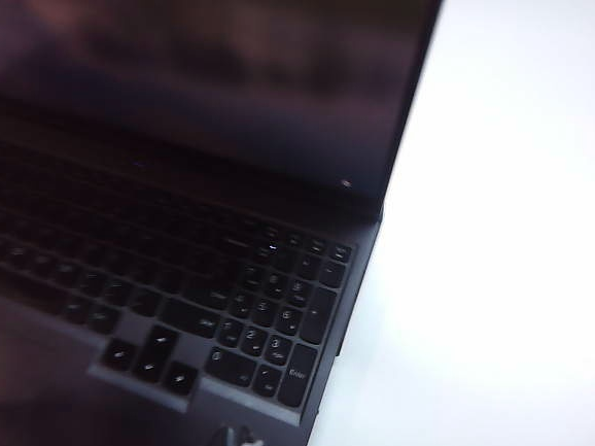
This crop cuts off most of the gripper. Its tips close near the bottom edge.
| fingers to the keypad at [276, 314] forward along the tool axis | 6.4 inches |
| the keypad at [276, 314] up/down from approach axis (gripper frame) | down by 4.1 inches |
